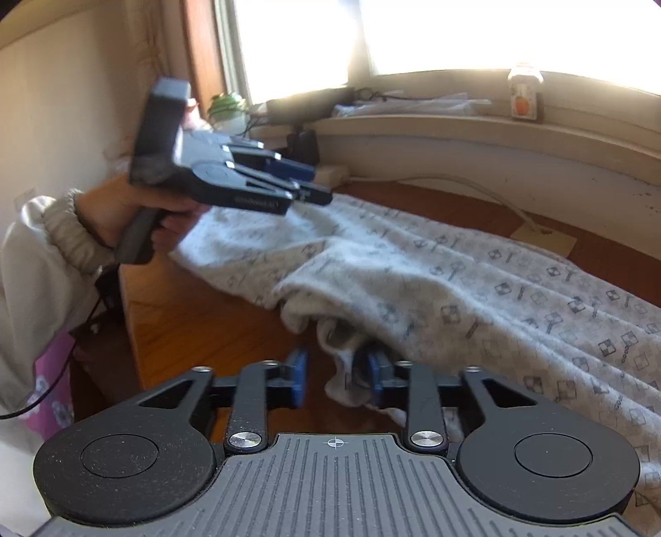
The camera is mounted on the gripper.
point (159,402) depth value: 7.0 cm
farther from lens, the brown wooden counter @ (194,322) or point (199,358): the brown wooden counter @ (194,322)
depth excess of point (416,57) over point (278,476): 39.6 cm
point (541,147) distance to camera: 25.0 cm
